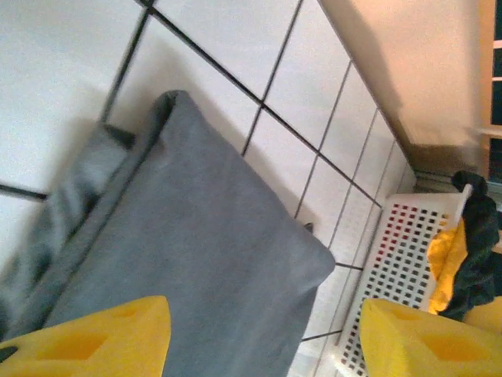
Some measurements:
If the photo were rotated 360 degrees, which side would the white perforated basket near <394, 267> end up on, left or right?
right
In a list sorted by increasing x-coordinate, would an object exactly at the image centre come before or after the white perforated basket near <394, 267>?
before
